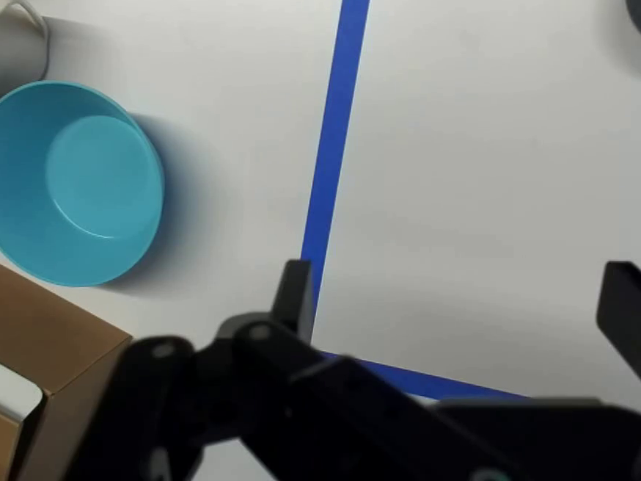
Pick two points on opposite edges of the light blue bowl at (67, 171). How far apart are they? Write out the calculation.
Physical size ≈ 17.0 cm
Opposite edges: (33, 275), (98, 92)
Apparent size = sqrt((98 - 33)^2 + (275 - 92)^2) = 194 px
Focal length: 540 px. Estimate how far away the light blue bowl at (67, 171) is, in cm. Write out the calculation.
Depth = focal length * physical size / apparent size = 540 * 17.0 / 194 = 47.3 cm
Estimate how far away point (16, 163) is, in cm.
48.9
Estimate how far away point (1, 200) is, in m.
0.482
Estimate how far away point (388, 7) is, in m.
0.455
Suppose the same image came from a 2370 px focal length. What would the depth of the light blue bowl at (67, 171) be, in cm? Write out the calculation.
Depth = focal length * physical size / apparent size = 2370 * 17.0 / 194 = 207.7 cm
